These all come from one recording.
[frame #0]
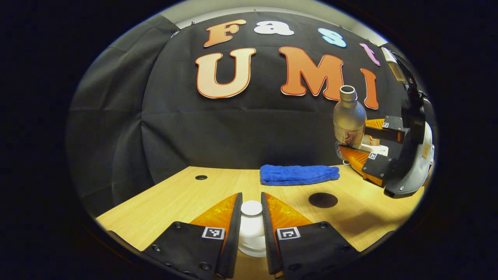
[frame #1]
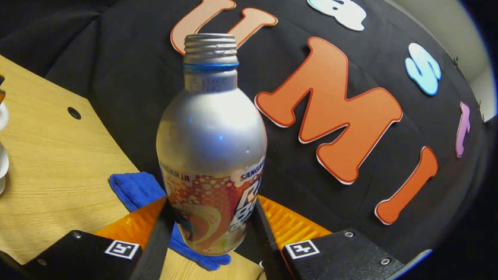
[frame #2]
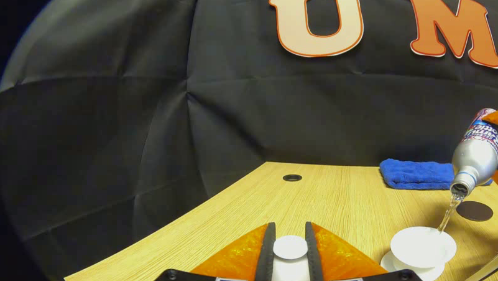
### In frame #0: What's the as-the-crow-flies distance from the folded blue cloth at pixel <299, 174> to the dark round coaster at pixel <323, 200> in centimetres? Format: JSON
{"result_cm": 18.8}

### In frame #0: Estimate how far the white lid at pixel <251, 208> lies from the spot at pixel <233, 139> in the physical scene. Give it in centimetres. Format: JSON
{"result_cm": 51.1}

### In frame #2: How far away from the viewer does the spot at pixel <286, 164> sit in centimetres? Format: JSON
{"result_cm": 70.6}

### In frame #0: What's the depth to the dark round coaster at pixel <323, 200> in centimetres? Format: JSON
{"result_cm": 29.4}

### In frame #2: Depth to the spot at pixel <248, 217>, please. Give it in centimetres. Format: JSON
{"result_cm": 35.8}

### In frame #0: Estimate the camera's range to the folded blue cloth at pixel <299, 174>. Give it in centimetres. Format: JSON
{"result_cm": 47.4}

